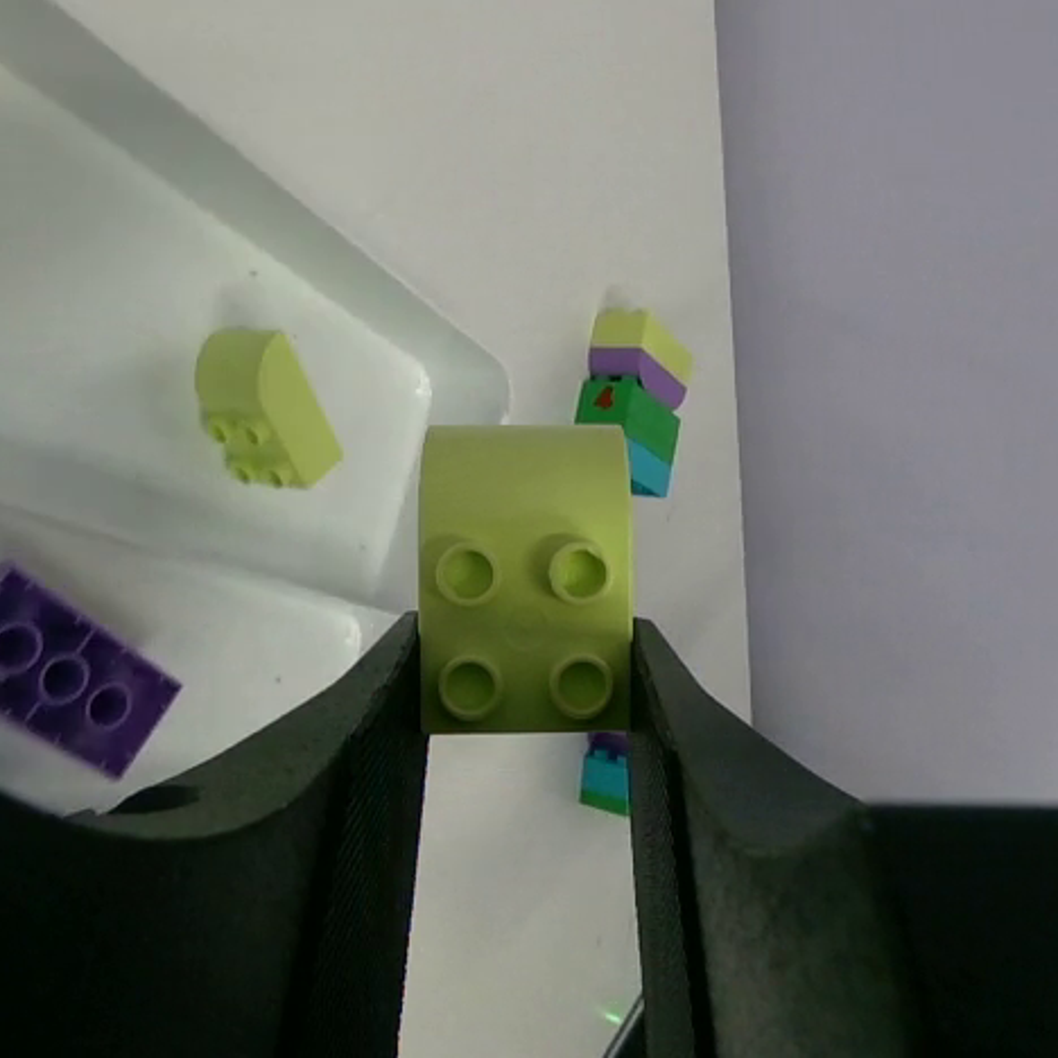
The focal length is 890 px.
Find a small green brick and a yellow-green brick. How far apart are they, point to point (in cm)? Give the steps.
Small green brick: at (622, 403), depth ~ 47.0 cm
Yellow-green brick: at (527, 554), depth ~ 12.8 cm
Offset in the image plane ~ 7.6 cm
Depth offset = 47.0 - 12.8 = 34.2 cm
Straight-line distance = sqrt(offset in the image plane**2 + depth offset**2) = sqrt(7.6**2 + 34.2**2) = 35.0 cm
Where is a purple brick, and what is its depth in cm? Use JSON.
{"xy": [23, 656], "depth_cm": 22.2}
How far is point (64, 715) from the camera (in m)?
0.23
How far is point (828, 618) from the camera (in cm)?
75.3
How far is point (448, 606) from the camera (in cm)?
12.7
